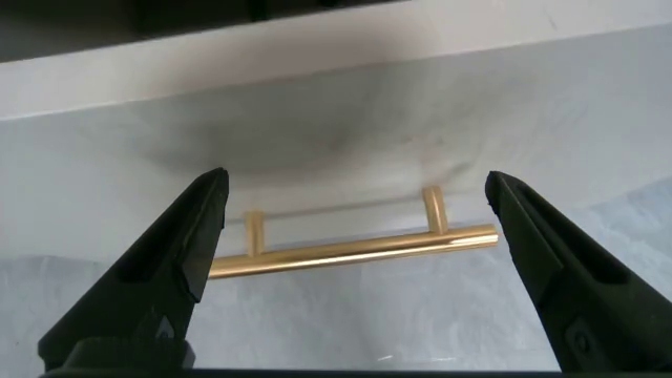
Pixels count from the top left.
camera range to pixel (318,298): 0.229 m
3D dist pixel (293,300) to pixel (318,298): 0.017 m
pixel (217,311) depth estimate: 0.226 m
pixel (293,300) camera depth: 0.230 m
